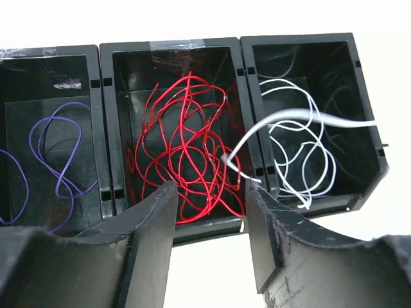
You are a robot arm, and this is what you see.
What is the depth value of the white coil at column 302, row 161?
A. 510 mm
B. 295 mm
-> B. 295 mm
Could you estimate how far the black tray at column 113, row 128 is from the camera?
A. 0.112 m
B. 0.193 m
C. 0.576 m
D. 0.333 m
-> B. 0.193 m
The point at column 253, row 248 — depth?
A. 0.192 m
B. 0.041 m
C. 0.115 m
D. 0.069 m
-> C. 0.115 m
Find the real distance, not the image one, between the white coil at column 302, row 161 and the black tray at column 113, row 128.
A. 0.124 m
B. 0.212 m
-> B. 0.212 m
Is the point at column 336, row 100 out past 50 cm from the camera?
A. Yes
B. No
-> B. No
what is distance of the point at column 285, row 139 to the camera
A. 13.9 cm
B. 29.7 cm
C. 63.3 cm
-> B. 29.7 cm
